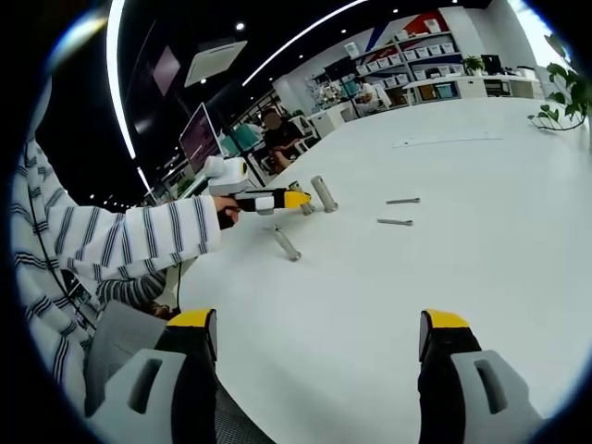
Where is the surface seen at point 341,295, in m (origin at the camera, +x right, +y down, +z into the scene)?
(0.035, 0.074, 0.199)

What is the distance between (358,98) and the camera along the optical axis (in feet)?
11.063

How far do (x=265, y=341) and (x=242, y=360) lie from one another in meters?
0.040

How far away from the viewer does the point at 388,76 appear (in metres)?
3.591

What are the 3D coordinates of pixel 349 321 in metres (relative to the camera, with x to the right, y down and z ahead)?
(0.039, 0.091, 0.170)

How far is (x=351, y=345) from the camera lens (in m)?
0.148

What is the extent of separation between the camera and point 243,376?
0.531ft

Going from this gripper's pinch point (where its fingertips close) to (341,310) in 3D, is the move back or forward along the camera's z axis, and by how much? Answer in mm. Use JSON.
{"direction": "forward", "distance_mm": 58}

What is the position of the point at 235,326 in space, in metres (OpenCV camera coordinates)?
(-0.101, 0.138, 0.231)

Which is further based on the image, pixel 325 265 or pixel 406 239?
pixel 325 265

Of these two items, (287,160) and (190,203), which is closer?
(190,203)

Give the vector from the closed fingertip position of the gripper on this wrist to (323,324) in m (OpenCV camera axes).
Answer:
(0.011, 0.037, 0.054)

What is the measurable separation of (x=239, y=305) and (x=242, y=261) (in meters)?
0.112

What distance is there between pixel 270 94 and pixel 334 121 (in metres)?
3.362

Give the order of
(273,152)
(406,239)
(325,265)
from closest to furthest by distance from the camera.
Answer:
1. (406,239)
2. (325,265)
3. (273,152)

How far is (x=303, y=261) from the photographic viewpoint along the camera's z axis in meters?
0.274

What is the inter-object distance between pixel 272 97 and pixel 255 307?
6403mm

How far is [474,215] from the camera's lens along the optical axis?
0.568 feet

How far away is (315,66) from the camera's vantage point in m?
4.236

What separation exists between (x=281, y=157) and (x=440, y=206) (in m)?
2.043

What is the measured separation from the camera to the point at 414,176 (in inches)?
11.71

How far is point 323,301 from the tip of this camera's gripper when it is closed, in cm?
8.2

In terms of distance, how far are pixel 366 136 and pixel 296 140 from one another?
1.893 metres

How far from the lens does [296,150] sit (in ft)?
7.442

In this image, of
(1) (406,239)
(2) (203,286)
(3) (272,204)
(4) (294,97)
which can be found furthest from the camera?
(4) (294,97)

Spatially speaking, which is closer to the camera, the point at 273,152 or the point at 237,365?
the point at 237,365

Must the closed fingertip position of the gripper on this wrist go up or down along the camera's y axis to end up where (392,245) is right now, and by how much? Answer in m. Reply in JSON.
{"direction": "up", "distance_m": 0.039}
